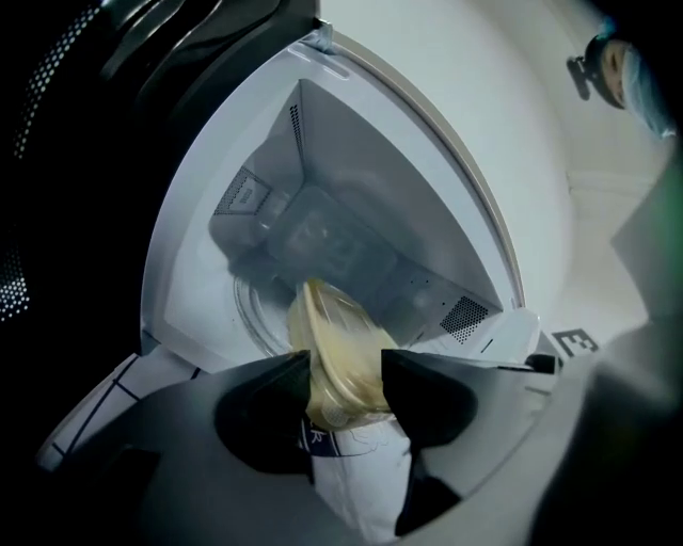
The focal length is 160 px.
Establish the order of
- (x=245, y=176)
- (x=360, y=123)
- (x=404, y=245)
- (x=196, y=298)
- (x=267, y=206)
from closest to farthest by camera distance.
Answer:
1. (x=360, y=123)
2. (x=196, y=298)
3. (x=245, y=176)
4. (x=267, y=206)
5. (x=404, y=245)

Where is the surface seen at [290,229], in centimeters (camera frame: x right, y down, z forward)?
(-11.1, -9.0, 32.4)

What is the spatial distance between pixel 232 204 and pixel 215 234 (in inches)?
1.48

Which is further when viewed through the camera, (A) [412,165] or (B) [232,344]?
(B) [232,344]

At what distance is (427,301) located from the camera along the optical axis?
0.831ft

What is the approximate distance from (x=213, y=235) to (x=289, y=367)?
158 millimetres

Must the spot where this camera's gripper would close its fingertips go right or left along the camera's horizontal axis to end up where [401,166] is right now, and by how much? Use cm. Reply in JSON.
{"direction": "right", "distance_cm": 2.8}

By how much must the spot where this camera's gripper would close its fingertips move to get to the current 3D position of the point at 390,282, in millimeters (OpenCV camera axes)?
(99, -31, 253)

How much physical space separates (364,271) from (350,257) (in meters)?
0.048

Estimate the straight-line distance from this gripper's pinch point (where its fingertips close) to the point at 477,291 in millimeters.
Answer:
179

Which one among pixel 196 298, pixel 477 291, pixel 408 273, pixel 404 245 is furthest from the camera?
pixel 408 273

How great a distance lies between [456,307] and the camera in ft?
0.668

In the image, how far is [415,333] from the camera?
237 millimetres

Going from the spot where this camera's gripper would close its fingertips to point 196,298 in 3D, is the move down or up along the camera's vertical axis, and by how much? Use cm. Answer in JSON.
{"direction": "up", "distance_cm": 3.3}

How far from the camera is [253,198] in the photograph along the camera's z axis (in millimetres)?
194

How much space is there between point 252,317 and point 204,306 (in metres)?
0.045

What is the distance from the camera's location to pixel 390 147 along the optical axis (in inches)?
2.98

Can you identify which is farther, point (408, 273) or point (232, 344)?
point (408, 273)

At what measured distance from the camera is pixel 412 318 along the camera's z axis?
25.8 cm

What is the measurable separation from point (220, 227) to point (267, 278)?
9.9 cm

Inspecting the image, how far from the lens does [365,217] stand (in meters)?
0.313

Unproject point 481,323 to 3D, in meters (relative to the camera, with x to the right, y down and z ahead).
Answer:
(0.173, 0.064, 0.161)

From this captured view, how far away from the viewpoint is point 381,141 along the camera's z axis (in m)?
0.075

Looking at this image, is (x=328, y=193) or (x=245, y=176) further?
(x=328, y=193)

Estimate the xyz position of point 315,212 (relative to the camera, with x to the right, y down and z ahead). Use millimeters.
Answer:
(-60, -127, 325)

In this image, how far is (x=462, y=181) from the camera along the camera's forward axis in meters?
0.084

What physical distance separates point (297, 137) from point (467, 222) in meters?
0.150
